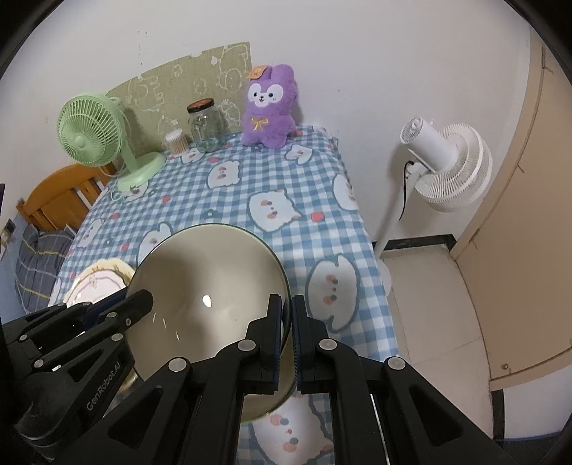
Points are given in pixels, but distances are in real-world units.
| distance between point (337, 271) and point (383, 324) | 96 mm. |
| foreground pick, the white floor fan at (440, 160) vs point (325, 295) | Point (325, 295). |
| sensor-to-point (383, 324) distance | 241 mm. |
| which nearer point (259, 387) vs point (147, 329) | Point (259, 387). |
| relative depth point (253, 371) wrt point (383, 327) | -168 mm. |
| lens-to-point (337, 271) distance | 293 mm. |
